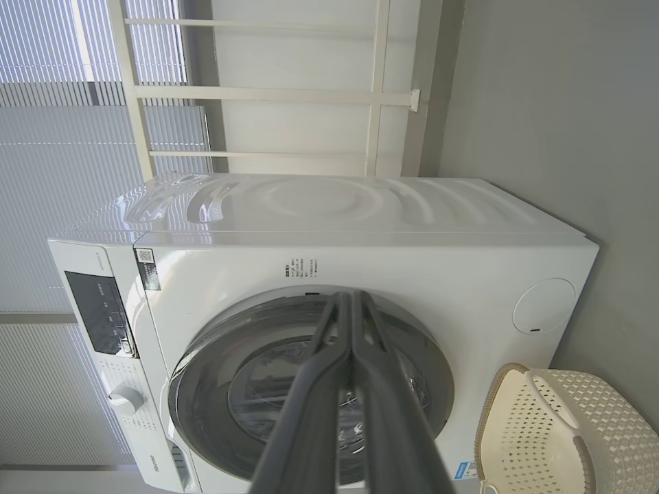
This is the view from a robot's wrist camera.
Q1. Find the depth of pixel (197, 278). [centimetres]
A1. ~44.8 centimetres

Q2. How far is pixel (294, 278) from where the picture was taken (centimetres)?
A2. ~44.9 centimetres

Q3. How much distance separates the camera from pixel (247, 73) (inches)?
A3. ~42.5 inches

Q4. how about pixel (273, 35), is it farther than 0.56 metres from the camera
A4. Yes

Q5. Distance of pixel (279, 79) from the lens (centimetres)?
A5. ~109.1 centimetres

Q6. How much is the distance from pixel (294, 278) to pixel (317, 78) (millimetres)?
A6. ~879 millimetres

